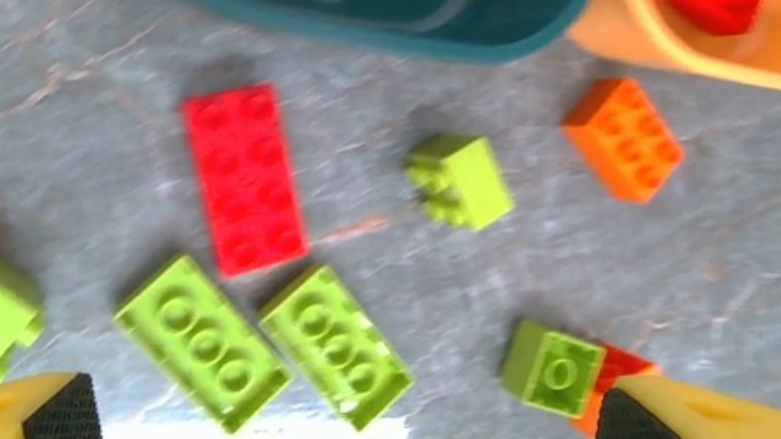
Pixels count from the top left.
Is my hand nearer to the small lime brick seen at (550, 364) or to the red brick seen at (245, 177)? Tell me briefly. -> Looks like the red brick.
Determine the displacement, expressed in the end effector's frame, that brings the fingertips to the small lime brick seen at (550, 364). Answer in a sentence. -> It's 8.6 cm to the right, 13.5 cm down and 15.5 cm forward in the gripper's frame.
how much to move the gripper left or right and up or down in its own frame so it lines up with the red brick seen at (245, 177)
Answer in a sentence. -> To line the gripper up with the red brick seen at (245, 177) in its own frame, it should move 3.6 cm to the left and 4.2 cm down.
